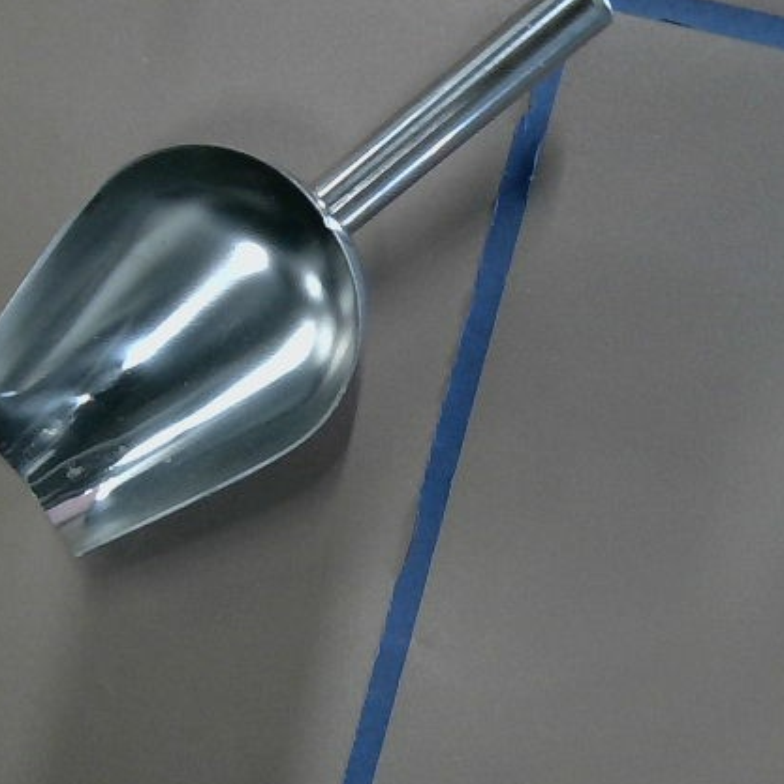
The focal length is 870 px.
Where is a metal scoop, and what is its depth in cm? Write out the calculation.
Location: (173, 346)
Edge pixels: (7, 462), (606, 4)
Apparent span = √((606 − 7)² + (462 − 4)²) = 754 px
Physical span ≈ 23.2 cm
Distance = focal length × physical span ÷ apparent span = 870 × 23.2 ÷ 754 = 26.8 cm
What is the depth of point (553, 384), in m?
0.29
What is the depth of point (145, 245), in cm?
26.7
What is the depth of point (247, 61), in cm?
29.4
